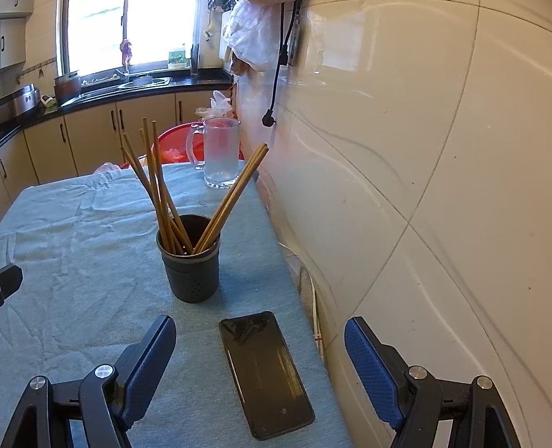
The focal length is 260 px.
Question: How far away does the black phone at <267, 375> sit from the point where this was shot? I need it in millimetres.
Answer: 271 millimetres

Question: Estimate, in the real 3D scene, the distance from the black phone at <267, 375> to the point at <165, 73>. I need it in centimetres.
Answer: 206.5 centimetres

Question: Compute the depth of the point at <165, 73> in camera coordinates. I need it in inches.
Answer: 62.8 inches

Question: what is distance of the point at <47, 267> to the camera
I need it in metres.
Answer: 0.326 metres

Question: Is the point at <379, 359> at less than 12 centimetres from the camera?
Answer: yes

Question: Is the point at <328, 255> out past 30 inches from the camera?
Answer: no

